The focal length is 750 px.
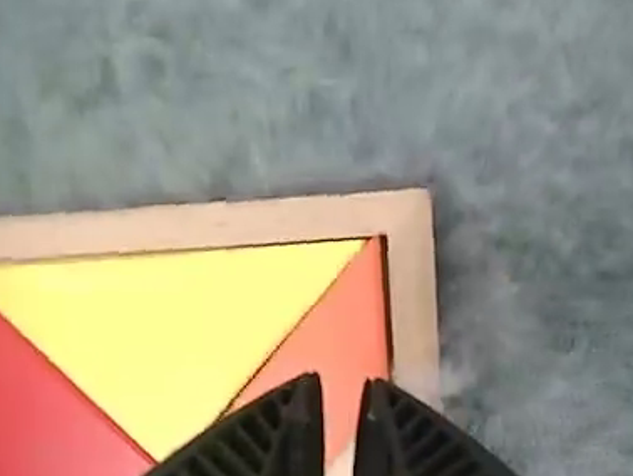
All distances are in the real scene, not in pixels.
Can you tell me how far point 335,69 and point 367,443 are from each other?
3.76 inches

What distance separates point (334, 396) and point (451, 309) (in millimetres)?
33

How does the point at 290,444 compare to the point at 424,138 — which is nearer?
the point at 290,444

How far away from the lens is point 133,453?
176 mm

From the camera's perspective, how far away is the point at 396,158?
17.6cm

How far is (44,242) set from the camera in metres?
0.184

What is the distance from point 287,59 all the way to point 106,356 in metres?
0.081

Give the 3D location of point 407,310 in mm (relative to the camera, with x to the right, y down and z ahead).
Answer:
(20, 16, 166)

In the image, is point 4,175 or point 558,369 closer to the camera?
point 558,369

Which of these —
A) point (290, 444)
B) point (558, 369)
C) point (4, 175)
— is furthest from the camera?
point (4, 175)

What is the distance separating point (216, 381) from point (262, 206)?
0.041 metres

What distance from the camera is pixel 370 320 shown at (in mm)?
168

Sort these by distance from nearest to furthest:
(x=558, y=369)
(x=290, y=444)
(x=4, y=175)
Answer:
(x=290, y=444) < (x=558, y=369) < (x=4, y=175)

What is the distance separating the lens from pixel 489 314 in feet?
0.555

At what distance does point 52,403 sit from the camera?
180 mm

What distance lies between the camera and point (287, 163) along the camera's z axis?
181mm

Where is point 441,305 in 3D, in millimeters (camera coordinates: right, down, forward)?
(29, 16, 171)

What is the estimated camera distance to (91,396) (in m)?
0.179

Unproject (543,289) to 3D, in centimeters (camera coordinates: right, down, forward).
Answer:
(5.1, 1.1, 16.7)

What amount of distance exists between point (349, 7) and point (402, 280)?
0.215ft

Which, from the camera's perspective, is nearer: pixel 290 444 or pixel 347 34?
pixel 290 444

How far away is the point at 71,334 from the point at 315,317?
58mm

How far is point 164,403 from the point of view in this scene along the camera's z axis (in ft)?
0.574
